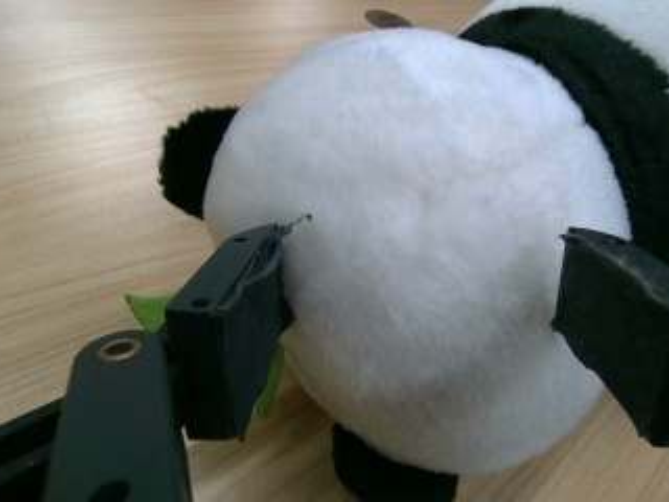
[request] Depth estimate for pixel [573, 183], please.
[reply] 0.107 m
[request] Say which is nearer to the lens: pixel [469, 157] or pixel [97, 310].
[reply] pixel [469, 157]
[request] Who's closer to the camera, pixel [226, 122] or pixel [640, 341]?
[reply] pixel [640, 341]
